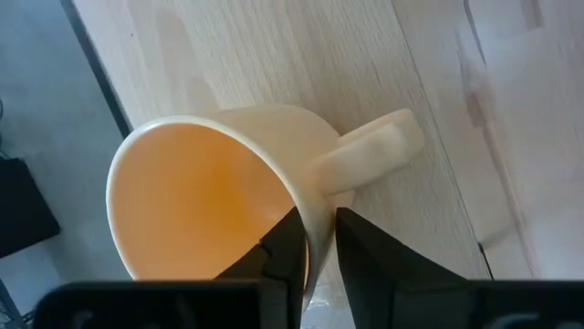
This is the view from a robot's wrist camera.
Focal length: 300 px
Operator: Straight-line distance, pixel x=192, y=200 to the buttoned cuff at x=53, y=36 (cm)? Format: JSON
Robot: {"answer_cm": null}
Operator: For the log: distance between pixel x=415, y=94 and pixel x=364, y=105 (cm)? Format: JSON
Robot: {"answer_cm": 2.5}
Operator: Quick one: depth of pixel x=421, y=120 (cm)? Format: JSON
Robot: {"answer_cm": 14.8}
